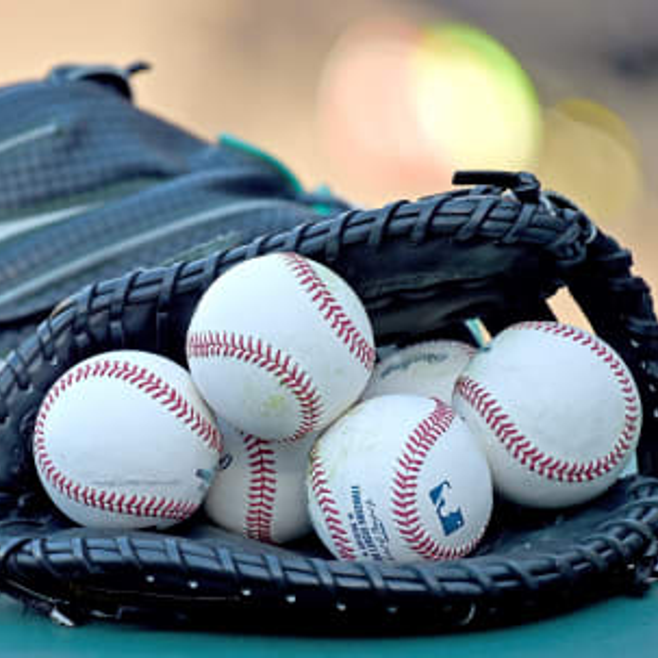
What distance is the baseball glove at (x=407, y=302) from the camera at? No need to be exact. 100 centimetres.
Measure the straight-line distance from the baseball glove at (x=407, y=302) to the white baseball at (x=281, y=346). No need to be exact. 11 centimetres.
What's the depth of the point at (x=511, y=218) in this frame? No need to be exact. 93 centimetres.
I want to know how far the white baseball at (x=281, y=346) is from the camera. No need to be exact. 91 centimetres.
